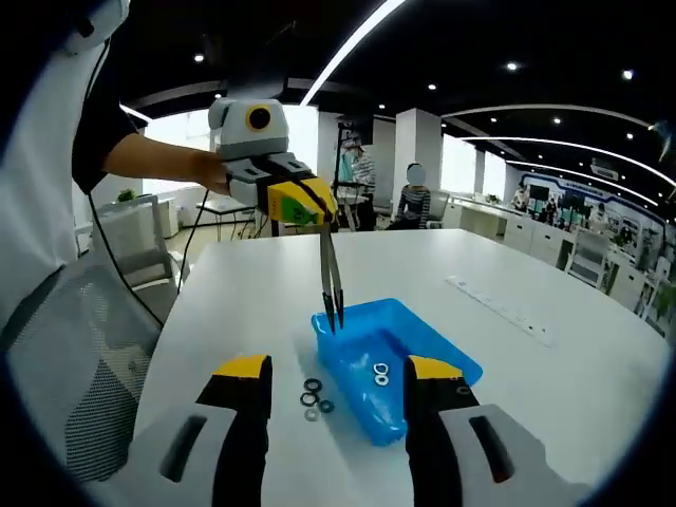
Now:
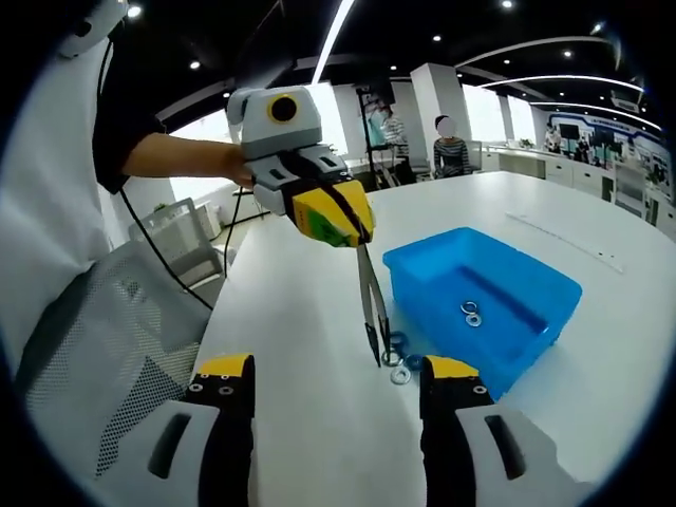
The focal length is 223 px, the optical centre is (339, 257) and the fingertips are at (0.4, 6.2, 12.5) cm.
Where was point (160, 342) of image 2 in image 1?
[108, 345]
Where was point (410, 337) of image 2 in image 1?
[324, 385]
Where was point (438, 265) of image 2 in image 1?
[362, 328]
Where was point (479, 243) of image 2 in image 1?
[401, 315]
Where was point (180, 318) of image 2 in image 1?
[126, 323]
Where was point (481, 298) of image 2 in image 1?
[393, 362]
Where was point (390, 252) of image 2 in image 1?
[318, 316]
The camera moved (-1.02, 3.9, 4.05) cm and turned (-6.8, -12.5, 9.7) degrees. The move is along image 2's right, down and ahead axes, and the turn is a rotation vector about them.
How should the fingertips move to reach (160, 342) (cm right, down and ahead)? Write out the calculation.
Same point in image 1: (108, 345)
Lens distortion: too large to triangulate
Estimated depth ≈ 19.5 cm
Right of the camera ≈ -22.3 cm
Down from the camera ≈ 10.6 cm
From the fingertips = (right, down, depth) - fingertips = (-22.3, 10.6, 19.5) - (0.4, 6.2, 12.5) = (-22.7, 4.4, 7.0) cm
Would closing now pinch that exact spot? no
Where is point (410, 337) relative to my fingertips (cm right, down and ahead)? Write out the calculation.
Same point in image 1: (324, 385)
Lens distortion: too large to triangulate
Estimated depth ≈ 18.3 cm
Right of the camera ≈ 6.3 cm
Down from the camera ≈ 7.1 cm
From the fingertips = (right, down, depth) - fingertips = (6.3, 7.1, 18.3) - (0.4, 6.2, 12.5) = (5.9, 0.9, 5.8) cm
Would closing now pinch that exact spot? no
